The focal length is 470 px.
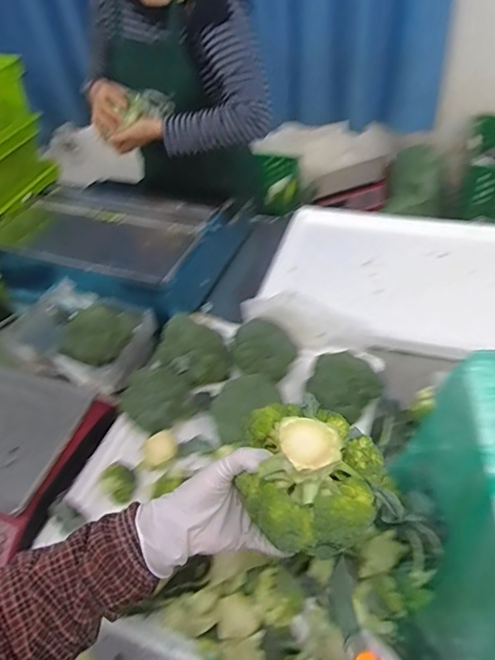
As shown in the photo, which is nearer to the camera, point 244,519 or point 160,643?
point 244,519

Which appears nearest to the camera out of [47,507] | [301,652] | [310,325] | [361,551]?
[301,652]

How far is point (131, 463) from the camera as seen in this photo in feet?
2.431

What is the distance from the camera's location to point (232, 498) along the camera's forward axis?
1.411 ft

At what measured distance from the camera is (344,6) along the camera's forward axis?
1.522 meters

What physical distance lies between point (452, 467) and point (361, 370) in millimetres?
208

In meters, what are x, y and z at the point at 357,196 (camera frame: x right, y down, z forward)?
(0.404, -0.489, 1.709)

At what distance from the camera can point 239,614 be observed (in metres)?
0.546

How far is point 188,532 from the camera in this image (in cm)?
40.1

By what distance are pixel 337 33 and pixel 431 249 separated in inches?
38.69

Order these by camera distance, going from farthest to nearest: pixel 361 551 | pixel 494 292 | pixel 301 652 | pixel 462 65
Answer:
pixel 462 65, pixel 494 292, pixel 361 551, pixel 301 652

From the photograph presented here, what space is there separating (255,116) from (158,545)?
906mm

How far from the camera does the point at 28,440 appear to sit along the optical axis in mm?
703

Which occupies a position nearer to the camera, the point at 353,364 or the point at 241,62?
the point at 353,364

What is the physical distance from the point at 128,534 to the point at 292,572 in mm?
291

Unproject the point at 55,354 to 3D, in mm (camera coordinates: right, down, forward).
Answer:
(-350, 44, 847)

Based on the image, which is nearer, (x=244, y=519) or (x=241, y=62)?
(x=244, y=519)

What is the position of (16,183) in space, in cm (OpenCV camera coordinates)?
(-60.7, -38.5, 122.2)

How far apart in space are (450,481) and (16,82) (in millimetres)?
1277

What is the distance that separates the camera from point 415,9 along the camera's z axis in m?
1.489

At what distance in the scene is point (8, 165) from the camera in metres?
1.186

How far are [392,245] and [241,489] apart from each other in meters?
0.818

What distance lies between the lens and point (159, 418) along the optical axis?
0.744 meters
